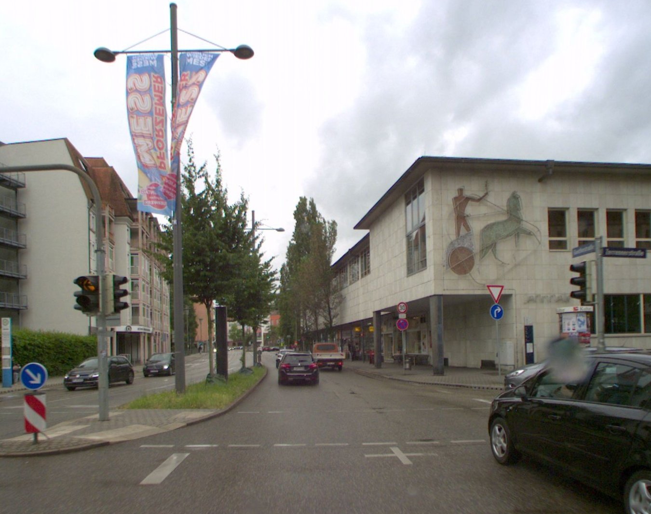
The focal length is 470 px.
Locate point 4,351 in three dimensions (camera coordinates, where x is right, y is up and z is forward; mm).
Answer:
(-15709, -4488, 21607)

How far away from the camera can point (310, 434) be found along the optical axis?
793 cm

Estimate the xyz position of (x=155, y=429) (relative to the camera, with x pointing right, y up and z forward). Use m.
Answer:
(-3.26, -3.22, 8.35)

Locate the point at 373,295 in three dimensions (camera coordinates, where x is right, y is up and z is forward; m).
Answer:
(3.25, -2.64, 32.16)

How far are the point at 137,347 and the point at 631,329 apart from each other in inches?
2207

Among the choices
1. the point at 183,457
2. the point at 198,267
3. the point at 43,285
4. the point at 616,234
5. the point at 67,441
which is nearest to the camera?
the point at 183,457

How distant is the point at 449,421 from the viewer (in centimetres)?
913

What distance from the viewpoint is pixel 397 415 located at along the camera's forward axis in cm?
1019

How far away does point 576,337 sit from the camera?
2062 centimetres

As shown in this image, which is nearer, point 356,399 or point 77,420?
point 77,420

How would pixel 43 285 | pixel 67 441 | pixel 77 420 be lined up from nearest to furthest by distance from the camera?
pixel 67 441 → pixel 77 420 → pixel 43 285

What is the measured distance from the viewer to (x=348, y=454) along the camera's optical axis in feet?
21.0

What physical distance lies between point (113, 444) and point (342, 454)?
3.77 meters

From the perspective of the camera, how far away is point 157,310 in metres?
59.9

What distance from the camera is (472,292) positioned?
895 inches

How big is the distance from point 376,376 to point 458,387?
7988 millimetres

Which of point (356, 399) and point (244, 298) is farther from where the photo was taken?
point (244, 298)

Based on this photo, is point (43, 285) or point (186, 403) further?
point (43, 285)

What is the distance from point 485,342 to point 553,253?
547 cm

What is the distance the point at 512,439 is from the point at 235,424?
5.67 metres

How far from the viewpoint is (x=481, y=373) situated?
73.8 feet

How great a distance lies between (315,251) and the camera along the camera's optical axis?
4791 cm

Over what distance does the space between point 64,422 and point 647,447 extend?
9940 mm
